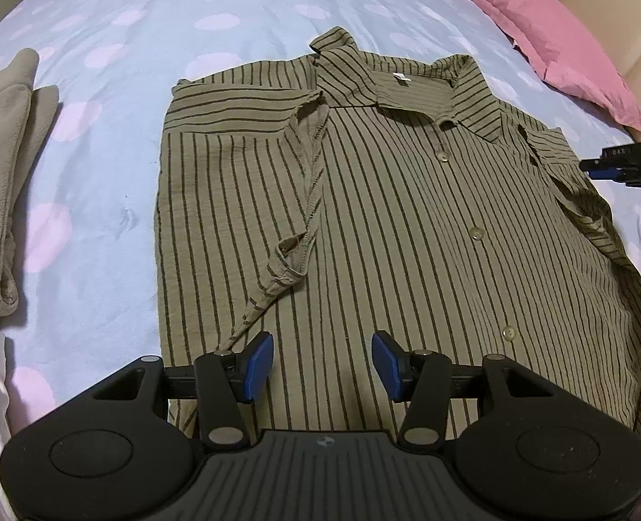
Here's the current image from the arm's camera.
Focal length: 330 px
Input: Say whether the white neck label located at 397,76 is located less than 70 cm from the camera that shot this. (yes/no)
Output: yes
Input: How far back from the lens is the striped shirt located at 390,230, in cm?
Output: 26
Input: What's the range from the camera to the dotted bed located at 113,20, in cm?
Output: 35
Input: Guess how far the spot at pixel 332,187 is from the lens. [cm]
Output: 27
Input: Let me know the depth of the spot at pixel 551,348. [cm]
Output: 25
